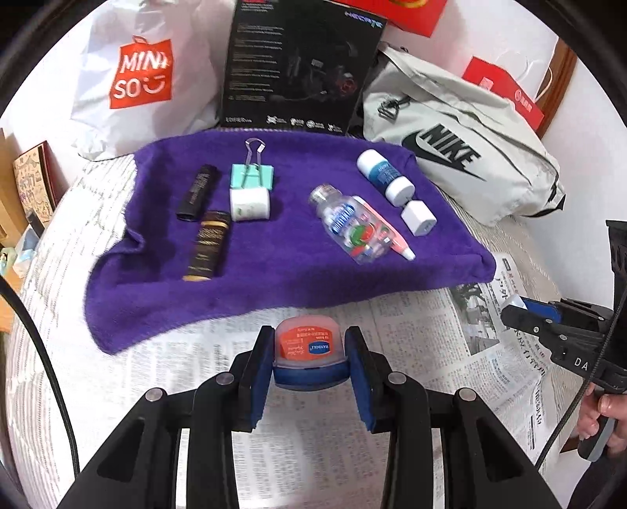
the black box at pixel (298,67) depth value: 24.8 centimeters
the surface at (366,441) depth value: 12.9 centimeters
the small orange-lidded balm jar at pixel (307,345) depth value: 10.3 centimeters
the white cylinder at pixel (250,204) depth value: 18.9 centimeters
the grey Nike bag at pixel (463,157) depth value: 27.6 centimeters
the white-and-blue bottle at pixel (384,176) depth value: 25.7 centimeters
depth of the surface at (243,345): 15.4 centimeters
